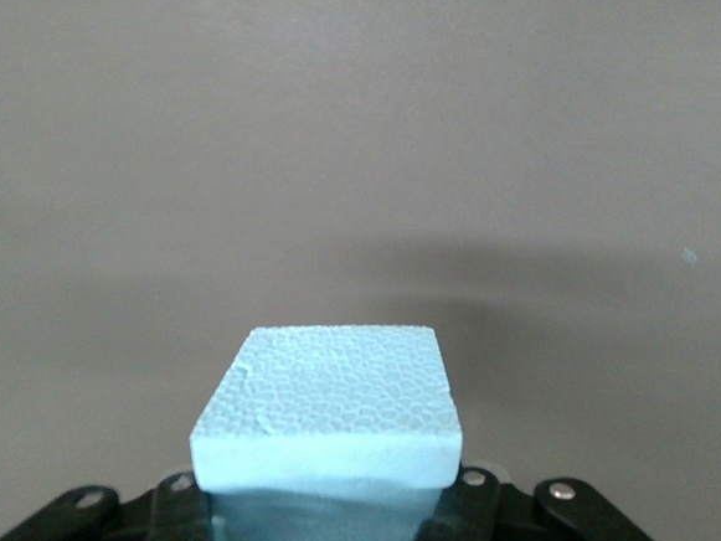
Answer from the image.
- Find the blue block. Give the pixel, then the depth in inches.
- x=326, y=407, 4.5 inches
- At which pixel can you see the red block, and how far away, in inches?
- Not in this picture.
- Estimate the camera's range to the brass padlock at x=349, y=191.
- Not in the image.
